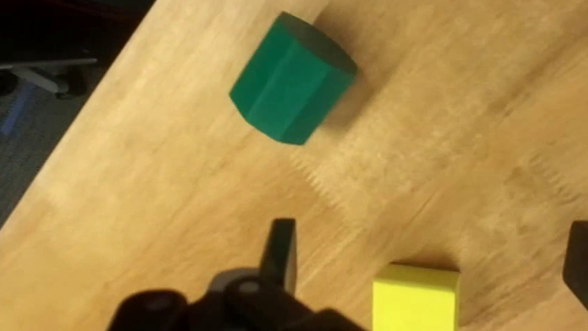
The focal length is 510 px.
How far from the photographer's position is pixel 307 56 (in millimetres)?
180

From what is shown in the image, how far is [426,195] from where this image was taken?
0.22 m

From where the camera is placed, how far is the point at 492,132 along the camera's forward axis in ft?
0.66

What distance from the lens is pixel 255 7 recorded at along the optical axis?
0.23 metres

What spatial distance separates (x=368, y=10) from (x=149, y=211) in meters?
0.16

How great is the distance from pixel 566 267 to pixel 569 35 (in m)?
0.09

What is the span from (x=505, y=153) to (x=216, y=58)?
137 millimetres

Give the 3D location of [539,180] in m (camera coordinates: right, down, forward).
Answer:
(0.100, 0.006, 0.199)

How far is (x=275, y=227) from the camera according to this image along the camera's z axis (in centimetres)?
14.9

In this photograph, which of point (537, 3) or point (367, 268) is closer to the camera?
point (537, 3)

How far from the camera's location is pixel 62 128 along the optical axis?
4.276 feet

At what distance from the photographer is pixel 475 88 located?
0.20 meters

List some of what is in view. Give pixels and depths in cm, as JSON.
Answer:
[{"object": "yellow cube", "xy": [414, 307], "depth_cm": 20.3}, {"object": "green block", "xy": [293, 79], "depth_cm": 18.4}]

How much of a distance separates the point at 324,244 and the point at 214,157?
0.229 feet

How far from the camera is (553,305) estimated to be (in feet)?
0.69

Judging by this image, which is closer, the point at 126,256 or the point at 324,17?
the point at 324,17

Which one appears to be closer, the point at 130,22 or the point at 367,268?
the point at 367,268

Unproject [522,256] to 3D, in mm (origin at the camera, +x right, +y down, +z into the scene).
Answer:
(98, 39, 210)
